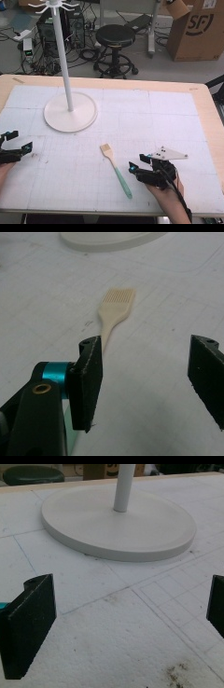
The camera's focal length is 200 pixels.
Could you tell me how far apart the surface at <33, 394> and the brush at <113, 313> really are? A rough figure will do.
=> The real-world distance between the surface at <33, 394> and the brush at <113, 313> is approximately 0.15 metres.
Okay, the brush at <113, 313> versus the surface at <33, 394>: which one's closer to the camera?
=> Looking at the brush at <113, 313> and the surface at <33, 394>, the camera sits closer to the surface at <33, 394>.
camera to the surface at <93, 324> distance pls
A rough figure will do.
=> The camera sees the surface at <93, 324> at a depth of 0.20 metres.
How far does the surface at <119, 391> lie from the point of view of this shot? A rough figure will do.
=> The surface at <119, 391> sits 0.15 metres from the camera.
